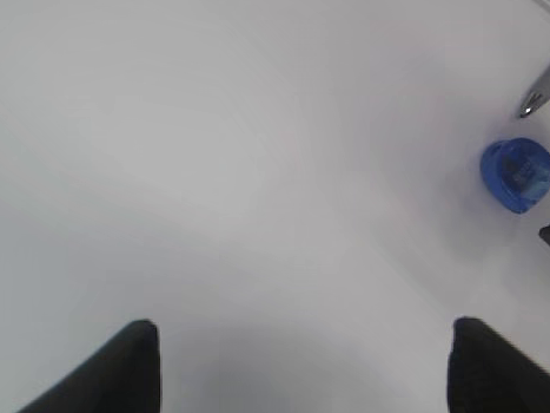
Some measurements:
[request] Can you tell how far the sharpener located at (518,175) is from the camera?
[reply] 0.320 m.
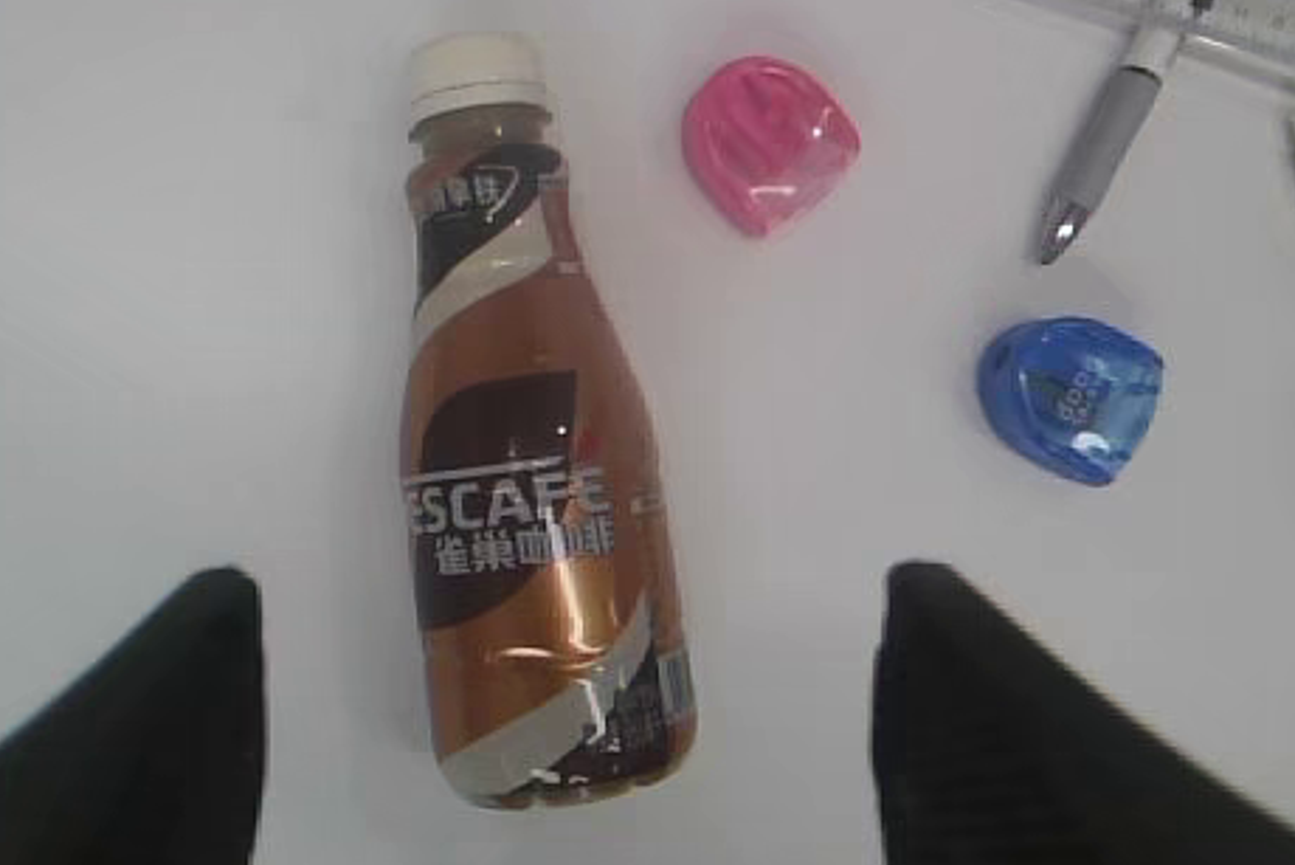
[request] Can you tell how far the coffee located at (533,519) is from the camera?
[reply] 0.281 m.
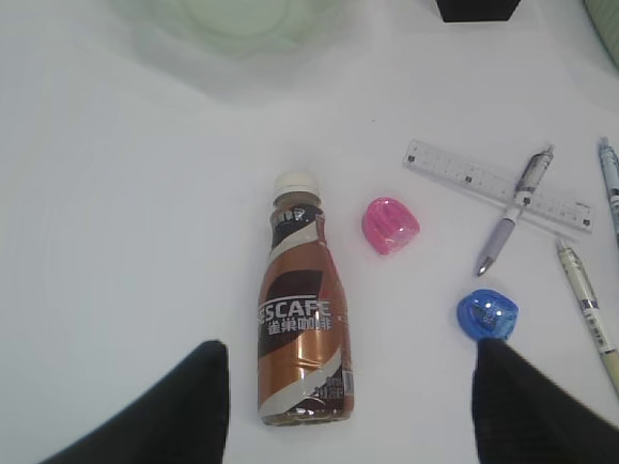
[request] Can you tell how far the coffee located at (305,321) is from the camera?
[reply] 0.308 m.
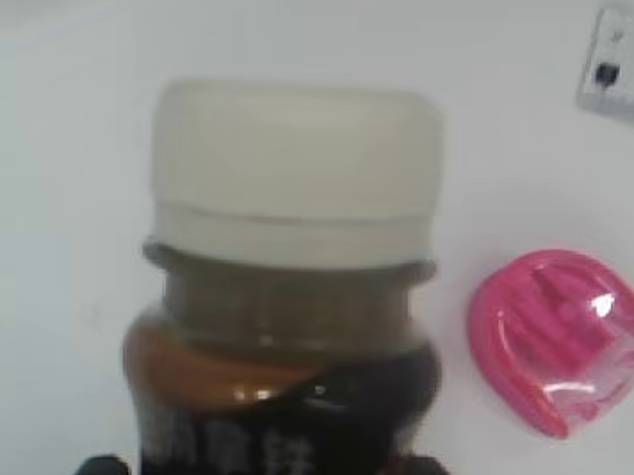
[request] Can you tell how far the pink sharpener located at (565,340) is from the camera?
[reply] 0.205 m.
